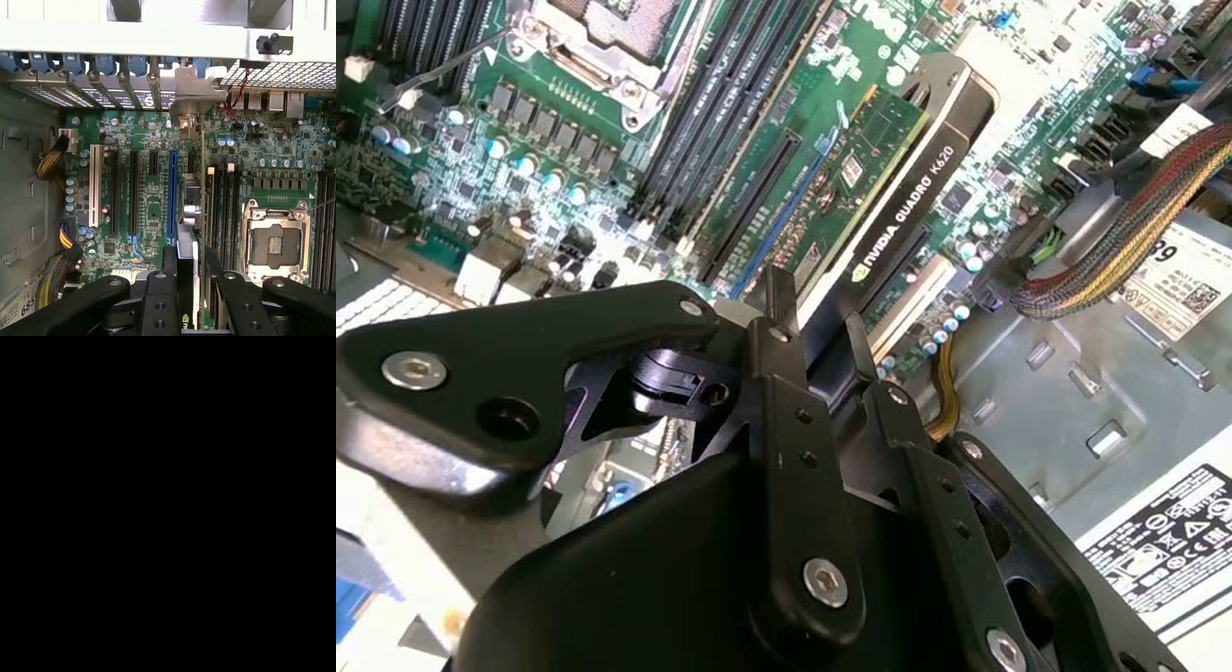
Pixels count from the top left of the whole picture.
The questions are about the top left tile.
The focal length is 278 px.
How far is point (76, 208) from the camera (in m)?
0.29
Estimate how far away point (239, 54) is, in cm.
14.4
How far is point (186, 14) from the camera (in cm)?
30.2
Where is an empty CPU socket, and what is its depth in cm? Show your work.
Position in the image: (274, 244)
Edge pixels: (242, 241), (309, 244)
Size in pixels = sqrt((309 - 242)**2 + (244 - 241)**2) = 67 px
Physical size ~ 7.4 cm
Depth = focal length * physical size / size in pixels = 278 * 7.4 / 67 = 30.7 cm
